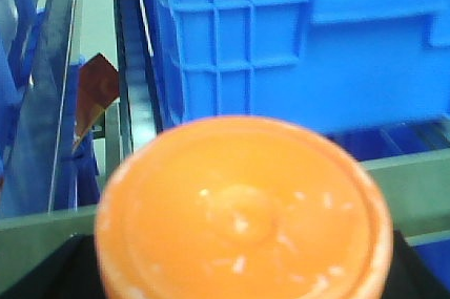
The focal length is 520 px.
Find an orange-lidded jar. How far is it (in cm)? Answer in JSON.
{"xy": [245, 237], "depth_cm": 8.2}
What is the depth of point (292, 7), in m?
0.379
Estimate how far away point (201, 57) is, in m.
0.390
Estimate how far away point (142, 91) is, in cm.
53.5
